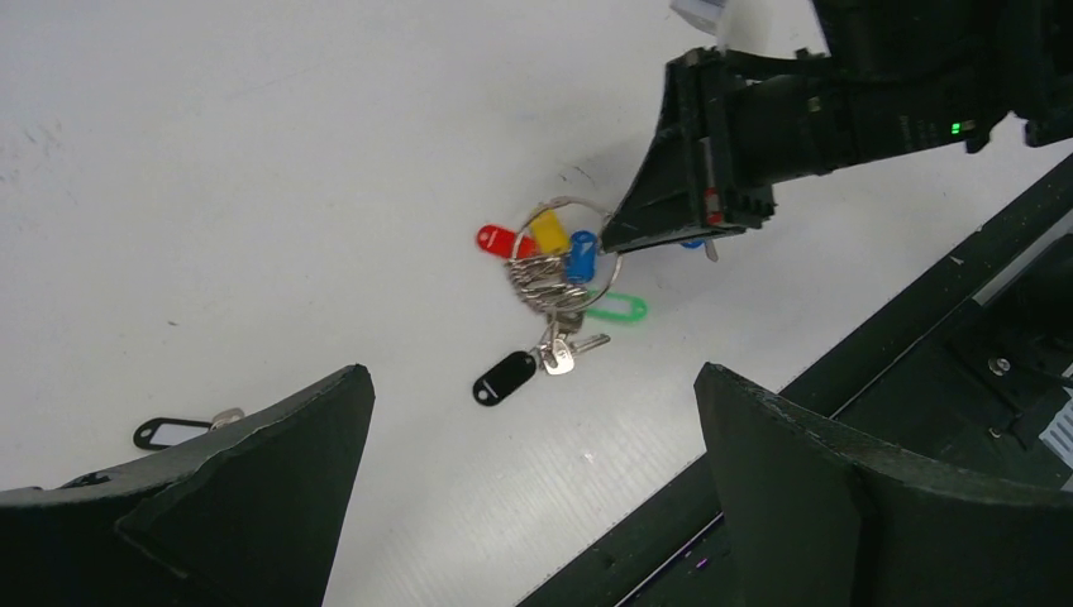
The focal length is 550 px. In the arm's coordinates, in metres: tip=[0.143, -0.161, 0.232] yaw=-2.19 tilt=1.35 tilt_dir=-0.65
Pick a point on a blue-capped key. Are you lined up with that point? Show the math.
Blue-capped key: at (582, 240)
Spot straight below the gripper: (502, 496)
Error right in the image ≈ 0.053 m
Error up in the image ≈ 0.182 m
Image right, in the arm's axes = (cos(yaw), sin(yaw)) = (cos(-2.19), sin(-2.19)) = (-0.580, -0.814)
Image up, in the arm's axes = (-sin(yaw), cos(yaw)) = (0.814, -0.580)
Move = error right × image right + error up × image up = 0.053 × (-0.580, -0.814) + 0.182 × (0.814, -0.580) = (0.117, -0.149) m
Target = tip + move = (0.143, -0.161) + (0.117, -0.149) = (0.260, -0.310) m
Length of the move = √(0.117² + (-0.149)²) = 0.189 m
Lined up (within 0.02 m)? 0.189 ≥ 0.02, so no
